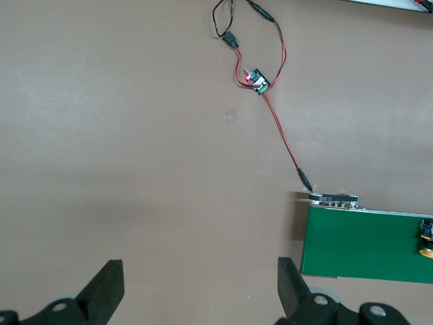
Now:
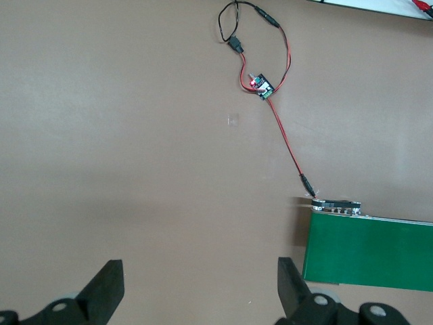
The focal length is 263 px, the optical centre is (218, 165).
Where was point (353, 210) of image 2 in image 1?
[350, 203]
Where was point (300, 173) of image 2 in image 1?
[297, 168]
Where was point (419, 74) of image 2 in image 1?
[415, 67]
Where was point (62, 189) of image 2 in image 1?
[60, 187]
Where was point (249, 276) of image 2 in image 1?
[248, 271]
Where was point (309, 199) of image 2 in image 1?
[306, 193]
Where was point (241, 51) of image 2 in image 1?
[236, 46]
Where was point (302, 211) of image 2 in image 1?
[300, 205]
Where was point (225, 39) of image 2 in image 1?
[220, 34]
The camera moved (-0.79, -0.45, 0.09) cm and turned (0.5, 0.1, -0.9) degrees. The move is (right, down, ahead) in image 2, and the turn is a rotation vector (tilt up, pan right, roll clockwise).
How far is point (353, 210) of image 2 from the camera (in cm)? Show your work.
In image 1: (350, 203)
Lens distortion: small
With the camera's turn undone = (350, 203) rotated by (-0.5, -0.1, 0.9) degrees = (349, 207)
Parallax in x = 349 - 353 = -4 px, too small to triangulate
Estimated depth ~ 58.1 cm
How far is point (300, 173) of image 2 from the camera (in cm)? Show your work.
In image 1: (297, 168)
Lens distortion: small
With the camera's turn undone = (297, 168) rotated by (-0.5, -0.1, 0.9) degrees = (296, 172)
Parallax in x = 296 - 300 = -4 px, too small to triangulate
Estimated depth ~ 60.9 cm
